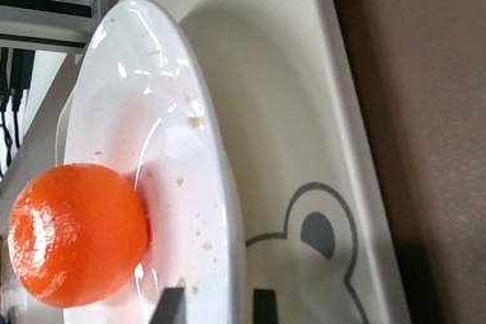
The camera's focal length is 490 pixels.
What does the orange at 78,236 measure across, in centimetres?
~7.1 centimetres.
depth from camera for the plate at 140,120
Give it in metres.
~0.259 metres.
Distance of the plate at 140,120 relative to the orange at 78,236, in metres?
~0.067 metres.
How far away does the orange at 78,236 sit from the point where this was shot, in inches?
~9.2 inches.
